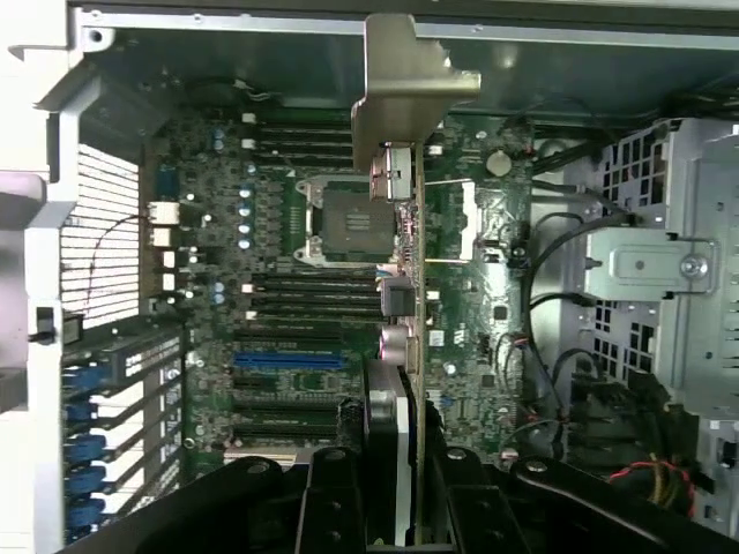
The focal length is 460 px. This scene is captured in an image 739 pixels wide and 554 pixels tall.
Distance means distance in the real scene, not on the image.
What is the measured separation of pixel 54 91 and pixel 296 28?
12.5 cm

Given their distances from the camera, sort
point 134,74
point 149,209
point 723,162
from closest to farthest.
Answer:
1. point 134,74
2. point 723,162
3. point 149,209

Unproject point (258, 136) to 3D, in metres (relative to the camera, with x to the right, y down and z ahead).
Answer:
(-0.088, -0.116, 0.361)

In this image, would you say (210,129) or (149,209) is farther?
(210,129)

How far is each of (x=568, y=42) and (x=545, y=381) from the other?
261 mm

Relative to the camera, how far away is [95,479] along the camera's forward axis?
26.4 cm

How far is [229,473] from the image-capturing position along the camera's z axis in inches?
3.79

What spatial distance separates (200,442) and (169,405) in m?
0.050

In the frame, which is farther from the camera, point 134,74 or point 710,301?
point 710,301

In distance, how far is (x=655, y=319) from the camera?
0.304 meters

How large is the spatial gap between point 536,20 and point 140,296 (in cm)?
31.2

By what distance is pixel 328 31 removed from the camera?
8.69 inches

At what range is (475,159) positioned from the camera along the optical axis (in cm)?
36.9

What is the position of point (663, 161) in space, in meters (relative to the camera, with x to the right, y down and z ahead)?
(0.197, -0.081, 0.301)

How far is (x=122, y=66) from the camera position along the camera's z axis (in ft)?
0.825

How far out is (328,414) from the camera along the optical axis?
0.380 m

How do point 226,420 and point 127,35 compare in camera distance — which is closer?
point 127,35

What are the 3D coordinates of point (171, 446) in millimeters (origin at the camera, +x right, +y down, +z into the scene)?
(-157, 130, 359)

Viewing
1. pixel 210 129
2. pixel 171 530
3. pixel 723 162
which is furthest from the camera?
pixel 210 129

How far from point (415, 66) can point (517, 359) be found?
32.5cm

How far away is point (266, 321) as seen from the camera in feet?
1.232

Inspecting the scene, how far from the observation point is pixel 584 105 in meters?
0.339

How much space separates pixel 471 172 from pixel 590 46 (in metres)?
0.148
